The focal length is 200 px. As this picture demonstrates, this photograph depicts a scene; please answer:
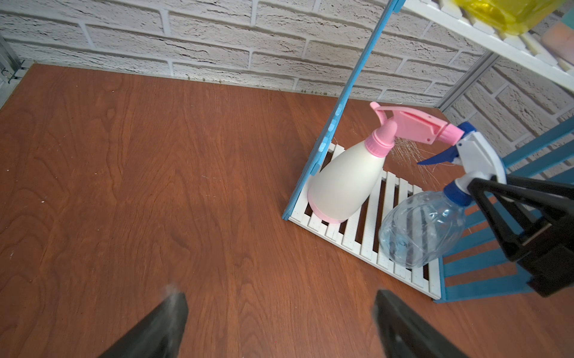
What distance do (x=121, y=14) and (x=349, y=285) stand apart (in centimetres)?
62.5

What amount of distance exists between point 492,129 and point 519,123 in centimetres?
5.9

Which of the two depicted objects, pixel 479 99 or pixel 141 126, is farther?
pixel 479 99

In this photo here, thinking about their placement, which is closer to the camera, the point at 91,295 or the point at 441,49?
the point at 91,295

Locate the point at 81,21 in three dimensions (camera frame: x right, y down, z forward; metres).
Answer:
(-0.387, -0.297, 0.388)

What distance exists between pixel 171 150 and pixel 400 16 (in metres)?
0.589

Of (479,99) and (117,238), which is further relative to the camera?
(479,99)

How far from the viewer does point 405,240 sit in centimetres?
30.4

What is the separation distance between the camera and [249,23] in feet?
1.444

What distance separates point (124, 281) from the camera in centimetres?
25.1

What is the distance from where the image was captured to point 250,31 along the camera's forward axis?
452 millimetres

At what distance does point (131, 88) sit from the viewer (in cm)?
41.6

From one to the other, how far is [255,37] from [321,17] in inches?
6.08

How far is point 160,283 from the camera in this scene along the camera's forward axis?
25.9cm

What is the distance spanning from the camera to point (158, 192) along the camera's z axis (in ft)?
1.043

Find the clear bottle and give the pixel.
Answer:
(423,229)

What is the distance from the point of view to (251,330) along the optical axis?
25.6 centimetres

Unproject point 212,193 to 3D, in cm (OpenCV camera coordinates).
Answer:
(-11.7, 1.4, 33.8)
